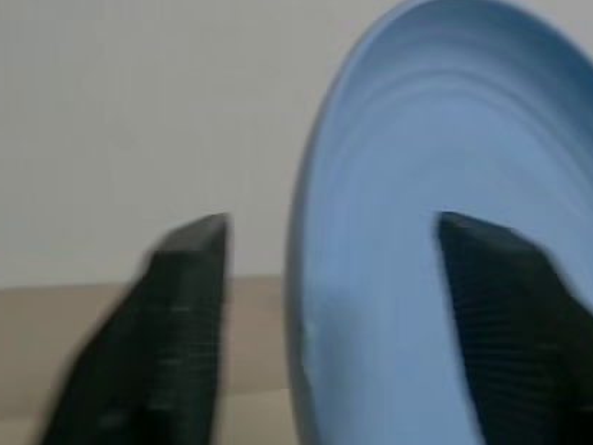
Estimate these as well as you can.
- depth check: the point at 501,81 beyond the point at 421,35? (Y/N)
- Y.
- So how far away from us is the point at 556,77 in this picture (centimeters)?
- 20.5 cm.
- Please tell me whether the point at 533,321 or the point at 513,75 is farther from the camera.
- The point at 513,75 sits farther back.
